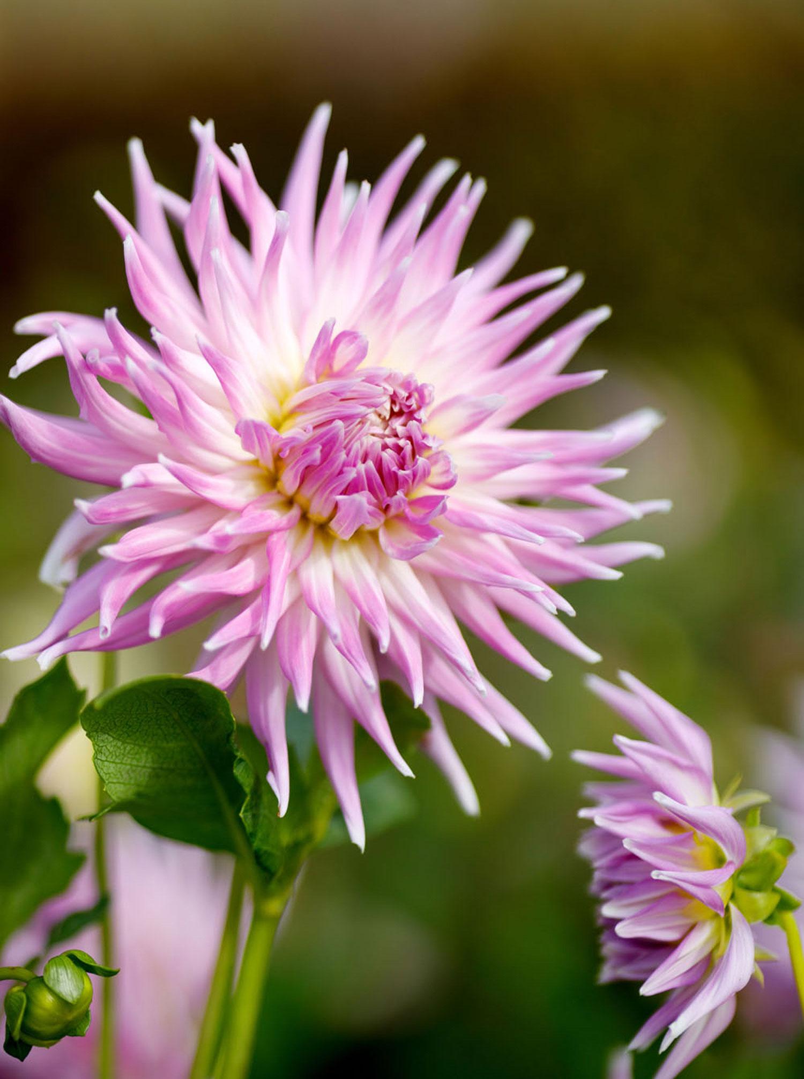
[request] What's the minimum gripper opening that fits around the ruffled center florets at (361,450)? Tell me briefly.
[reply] Around 3.3 cm across.
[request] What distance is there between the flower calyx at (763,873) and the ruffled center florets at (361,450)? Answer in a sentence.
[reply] It's about 10.7 cm.
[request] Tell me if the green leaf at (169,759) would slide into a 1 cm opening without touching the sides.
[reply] no
